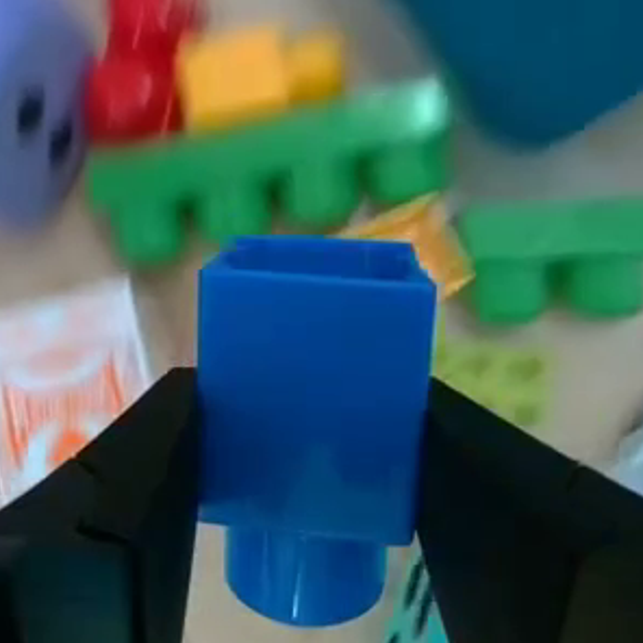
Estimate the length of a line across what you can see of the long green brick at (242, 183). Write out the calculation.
Real size ≈ 12.0 cm
Opposite edges: (105, 215), (446, 136)
Size in the image = √((446 - 105)² + (215 - 136)²) = 350 px
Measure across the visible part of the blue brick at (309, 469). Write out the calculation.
Real size ≈ 5.7 cm
Opposite edges: (302, 624), (320, 238)
Size in the image = √((320 - 302)² + (624 - 238)²) = 386 px
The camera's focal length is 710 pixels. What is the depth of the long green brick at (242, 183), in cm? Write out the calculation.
Depth = focal length × real size / size in the image = 710 × 12.0 / 350 = 24.3 cm
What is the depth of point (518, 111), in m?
0.26
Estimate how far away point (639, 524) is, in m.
0.06
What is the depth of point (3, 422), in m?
0.26
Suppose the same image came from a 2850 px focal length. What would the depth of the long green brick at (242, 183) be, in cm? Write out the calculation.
Depth = focal length × real size / size in the image = 2850 × 12.0 / 350 = 97.7 cm
